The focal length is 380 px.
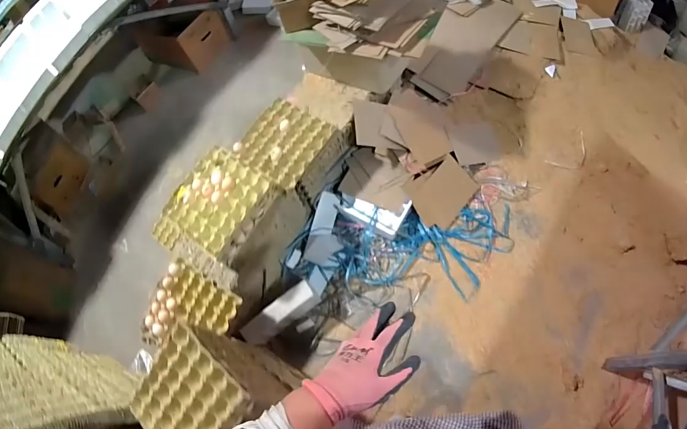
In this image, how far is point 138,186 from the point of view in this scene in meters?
1.850

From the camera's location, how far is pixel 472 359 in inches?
49.05

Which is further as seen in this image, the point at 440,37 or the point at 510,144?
the point at 440,37

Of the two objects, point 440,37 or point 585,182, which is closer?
point 585,182

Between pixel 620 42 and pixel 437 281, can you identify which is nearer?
pixel 437 281

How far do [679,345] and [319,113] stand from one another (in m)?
1.841

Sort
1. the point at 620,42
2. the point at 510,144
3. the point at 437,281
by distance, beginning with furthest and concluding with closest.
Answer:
the point at 620,42
the point at 510,144
the point at 437,281

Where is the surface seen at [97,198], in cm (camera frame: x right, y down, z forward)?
(-142.8, -13.6, 184.3)

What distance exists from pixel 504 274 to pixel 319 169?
808 millimetres

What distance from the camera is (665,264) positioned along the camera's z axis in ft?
4.123

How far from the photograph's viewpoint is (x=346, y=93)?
1403 mm

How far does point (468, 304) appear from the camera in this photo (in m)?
1.325

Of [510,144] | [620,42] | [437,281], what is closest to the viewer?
[437,281]

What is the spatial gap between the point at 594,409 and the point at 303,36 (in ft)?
5.768

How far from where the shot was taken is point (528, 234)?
4.599ft

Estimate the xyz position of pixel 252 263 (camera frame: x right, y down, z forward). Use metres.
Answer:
(-0.314, 0.161, 1.254)

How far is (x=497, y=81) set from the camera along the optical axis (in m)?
1.655

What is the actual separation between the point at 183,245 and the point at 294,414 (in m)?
1.075

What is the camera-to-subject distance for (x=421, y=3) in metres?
1.098

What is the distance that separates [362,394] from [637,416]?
147.0 centimetres

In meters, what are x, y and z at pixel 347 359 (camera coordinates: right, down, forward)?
(0.001, 0.162, 0.405)

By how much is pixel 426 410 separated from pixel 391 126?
108.2 centimetres

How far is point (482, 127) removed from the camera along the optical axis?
158.4 centimetres
